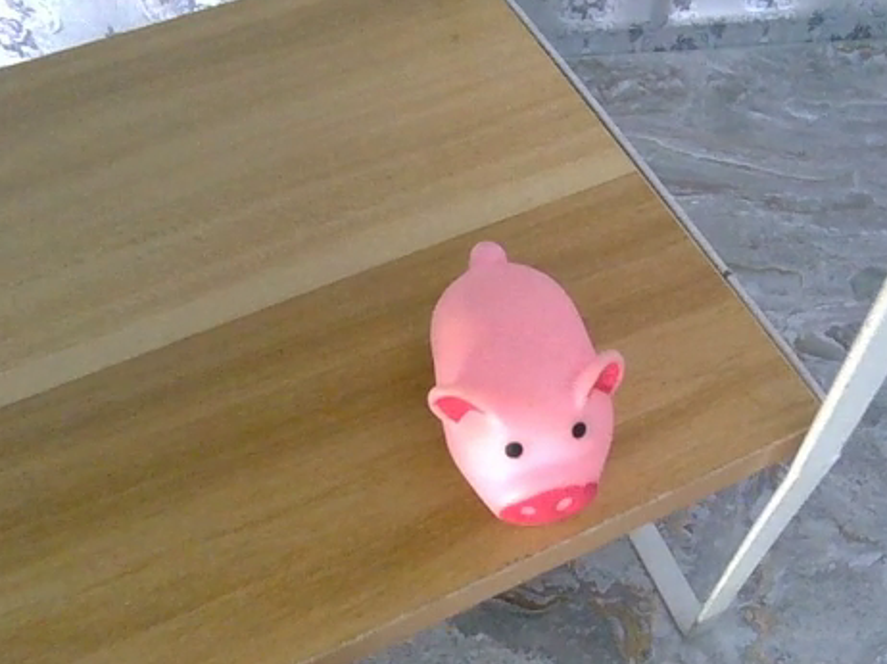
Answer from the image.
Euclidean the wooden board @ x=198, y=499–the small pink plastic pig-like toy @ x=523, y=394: 2.6 in
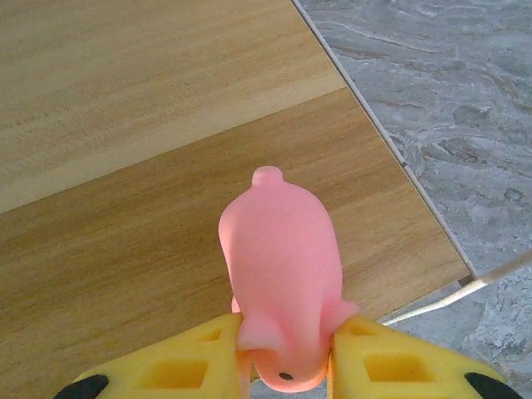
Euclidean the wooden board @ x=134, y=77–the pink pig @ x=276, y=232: 3.9 in
